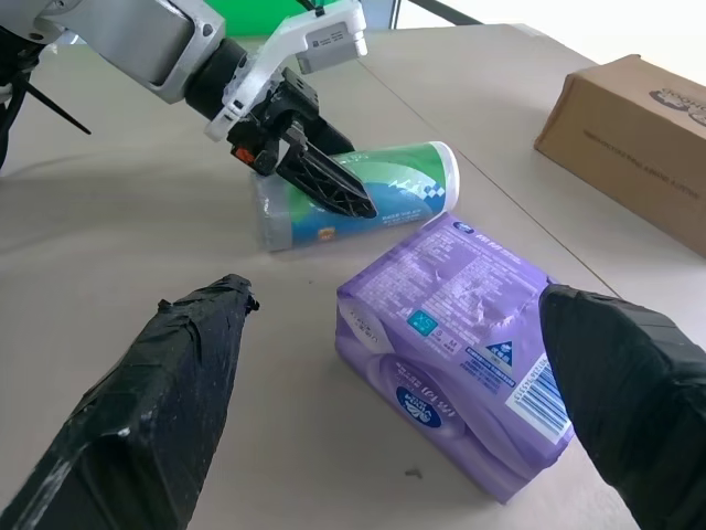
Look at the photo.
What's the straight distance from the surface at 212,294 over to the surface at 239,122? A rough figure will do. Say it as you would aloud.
Eighteen centimetres.

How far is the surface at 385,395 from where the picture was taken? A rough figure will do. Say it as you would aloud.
Twenty-two centimetres.

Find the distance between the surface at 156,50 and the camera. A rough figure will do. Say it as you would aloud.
Twenty-two centimetres.

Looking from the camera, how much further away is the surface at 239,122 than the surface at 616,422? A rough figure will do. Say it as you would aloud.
Seventeen centimetres.

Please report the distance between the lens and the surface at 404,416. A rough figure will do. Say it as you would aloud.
Twenty-one centimetres.

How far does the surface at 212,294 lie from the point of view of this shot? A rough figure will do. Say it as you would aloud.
Nine centimetres.

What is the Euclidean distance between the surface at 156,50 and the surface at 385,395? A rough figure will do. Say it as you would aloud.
Twenty-one centimetres.

